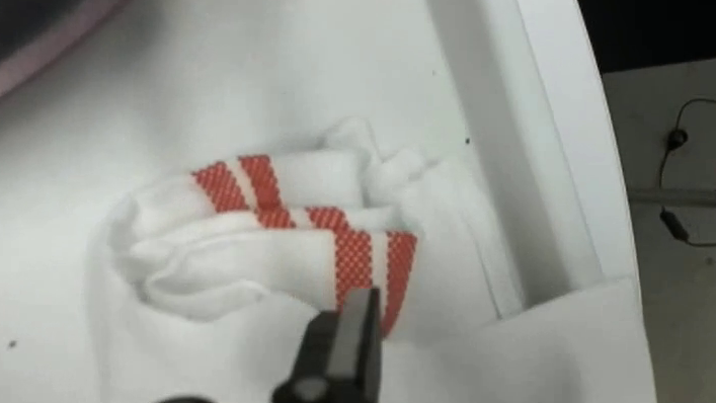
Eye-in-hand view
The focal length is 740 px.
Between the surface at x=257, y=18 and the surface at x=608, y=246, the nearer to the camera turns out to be the surface at x=257, y=18.
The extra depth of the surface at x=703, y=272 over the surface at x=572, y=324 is 105.6 cm.
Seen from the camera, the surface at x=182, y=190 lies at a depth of 22.3 cm.
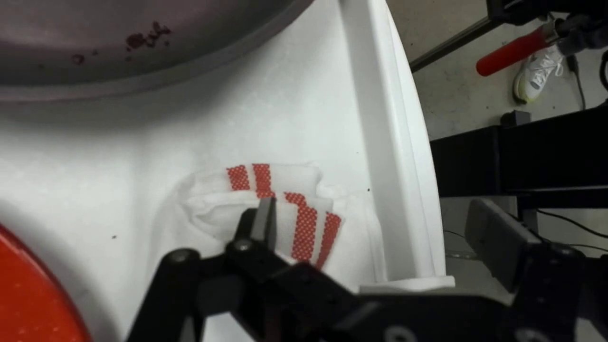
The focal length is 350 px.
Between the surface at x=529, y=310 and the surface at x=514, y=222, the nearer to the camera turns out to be the surface at x=529, y=310.
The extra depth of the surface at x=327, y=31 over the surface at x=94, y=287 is 6.5 cm.
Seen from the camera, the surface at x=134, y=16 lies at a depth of 19.2 cm.
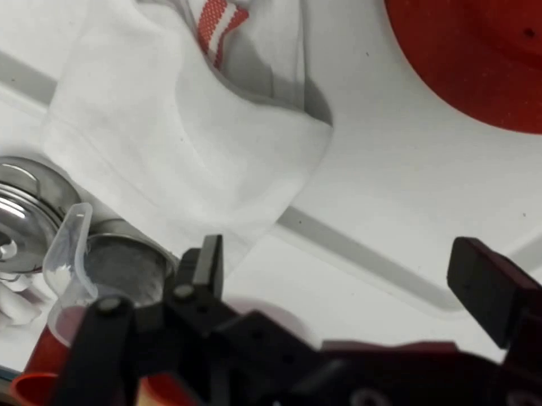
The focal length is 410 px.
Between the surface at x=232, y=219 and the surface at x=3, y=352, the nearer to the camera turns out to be the surface at x=232, y=219.
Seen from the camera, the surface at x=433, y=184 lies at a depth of 31.6 cm.
